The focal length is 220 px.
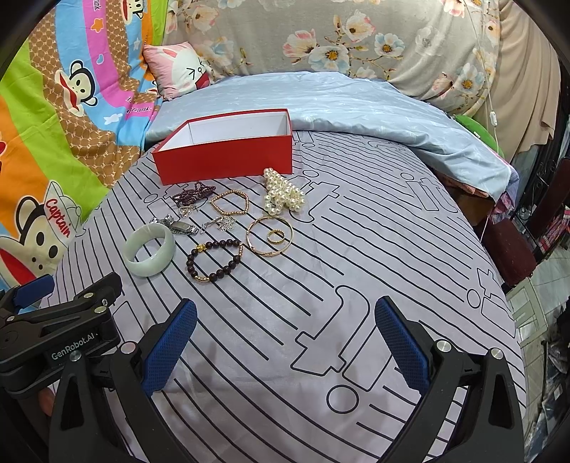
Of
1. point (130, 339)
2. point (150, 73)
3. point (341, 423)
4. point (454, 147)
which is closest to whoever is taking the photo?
point (341, 423)

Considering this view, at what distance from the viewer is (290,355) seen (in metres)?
0.164

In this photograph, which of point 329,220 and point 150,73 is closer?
point 329,220

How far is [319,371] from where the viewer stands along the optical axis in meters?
0.153

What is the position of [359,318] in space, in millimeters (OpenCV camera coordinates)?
(67, 71, 184)

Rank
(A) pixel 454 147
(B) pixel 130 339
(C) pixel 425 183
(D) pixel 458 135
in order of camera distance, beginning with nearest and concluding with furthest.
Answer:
(B) pixel 130 339 < (C) pixel 425 183 < (A) pixel 454 147 < (D) pixel 458 135

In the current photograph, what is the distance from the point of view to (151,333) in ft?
0.243

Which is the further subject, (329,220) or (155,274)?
(329,220)

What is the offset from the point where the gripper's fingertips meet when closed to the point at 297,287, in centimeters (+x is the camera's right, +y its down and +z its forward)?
(1.0, 0.9, 8.0)

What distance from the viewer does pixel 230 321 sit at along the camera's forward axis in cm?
18.5

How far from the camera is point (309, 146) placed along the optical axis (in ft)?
1.351

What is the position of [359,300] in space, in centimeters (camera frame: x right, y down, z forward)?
(7.0, 5.8, 19.7)

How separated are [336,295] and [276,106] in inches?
21.28

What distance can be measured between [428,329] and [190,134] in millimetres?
557

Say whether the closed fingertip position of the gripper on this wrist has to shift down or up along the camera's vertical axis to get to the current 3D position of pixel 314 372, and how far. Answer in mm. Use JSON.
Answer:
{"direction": "down", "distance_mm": 69}

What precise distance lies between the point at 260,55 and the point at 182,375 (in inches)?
52.58

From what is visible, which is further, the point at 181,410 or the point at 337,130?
the point at 337,130

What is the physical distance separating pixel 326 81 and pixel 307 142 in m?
0.741

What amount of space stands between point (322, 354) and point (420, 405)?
13.3cm

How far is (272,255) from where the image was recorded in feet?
0.777

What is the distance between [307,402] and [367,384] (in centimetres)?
5.0

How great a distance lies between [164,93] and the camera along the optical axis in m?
0.742

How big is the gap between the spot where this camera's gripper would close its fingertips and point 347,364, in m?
0.086

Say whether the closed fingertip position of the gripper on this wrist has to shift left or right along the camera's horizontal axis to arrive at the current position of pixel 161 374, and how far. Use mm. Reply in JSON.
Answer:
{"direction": "left", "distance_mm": 50}

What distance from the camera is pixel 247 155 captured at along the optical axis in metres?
0.310

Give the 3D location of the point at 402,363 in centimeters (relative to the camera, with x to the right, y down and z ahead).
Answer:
(4.9, 5.3, 7.3)

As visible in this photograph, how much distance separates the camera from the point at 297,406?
134 mm
